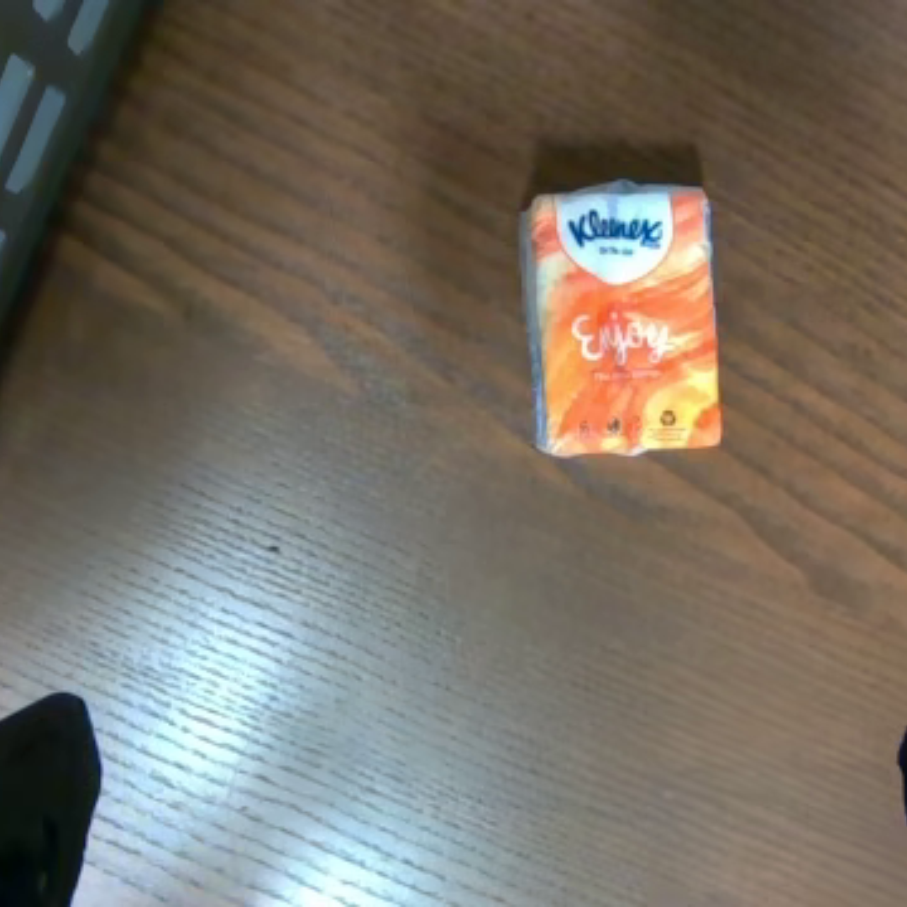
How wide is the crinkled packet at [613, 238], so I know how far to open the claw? I'd say 5.4 centimeters.
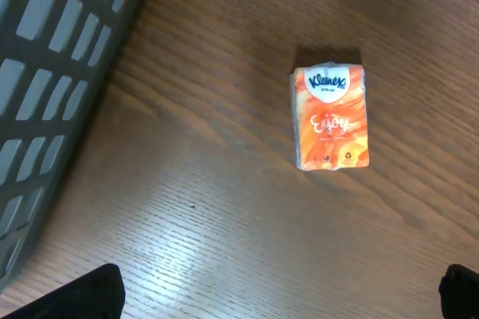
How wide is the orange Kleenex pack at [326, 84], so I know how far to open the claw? I'd say 5.3 centimeters.
